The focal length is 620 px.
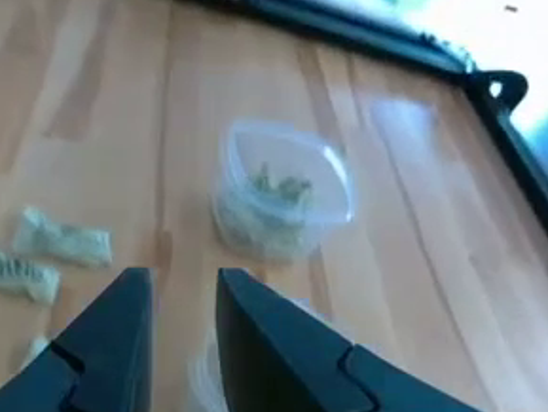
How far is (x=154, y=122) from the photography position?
476mm

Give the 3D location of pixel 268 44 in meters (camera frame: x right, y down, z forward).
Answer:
(-0.008, -0.168, 0.654)

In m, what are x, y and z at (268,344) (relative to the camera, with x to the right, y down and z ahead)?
(-0.001, 0.018, 0.082)

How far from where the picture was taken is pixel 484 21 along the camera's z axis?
390.8cm

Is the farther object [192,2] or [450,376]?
[192,2]

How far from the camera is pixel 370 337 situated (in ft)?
1.35

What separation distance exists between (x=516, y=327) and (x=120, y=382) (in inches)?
18.14

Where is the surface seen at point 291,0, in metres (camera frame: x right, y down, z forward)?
(0.017, -0.234, 0.721)

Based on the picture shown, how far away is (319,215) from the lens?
38.9 centimetres

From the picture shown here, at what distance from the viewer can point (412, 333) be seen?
430 mm

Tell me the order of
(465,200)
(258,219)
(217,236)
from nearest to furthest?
(258,219) → (217,236) → (465,200)

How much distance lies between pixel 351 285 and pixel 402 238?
83mm

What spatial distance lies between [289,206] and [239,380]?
0.939 feet

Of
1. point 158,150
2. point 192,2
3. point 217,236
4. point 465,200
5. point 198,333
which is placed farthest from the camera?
point 192,2

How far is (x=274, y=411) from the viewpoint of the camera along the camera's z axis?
0.08 m

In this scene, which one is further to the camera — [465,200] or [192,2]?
[192,2]

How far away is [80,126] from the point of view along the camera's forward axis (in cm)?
43.5

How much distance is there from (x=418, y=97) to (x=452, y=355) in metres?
0.34

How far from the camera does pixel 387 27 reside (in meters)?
0.76

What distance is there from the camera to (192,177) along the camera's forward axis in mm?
448

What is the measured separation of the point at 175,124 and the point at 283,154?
0.338 ft

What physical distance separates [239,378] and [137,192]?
1.085ft

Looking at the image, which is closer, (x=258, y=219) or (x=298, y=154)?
(x=258, y=219)
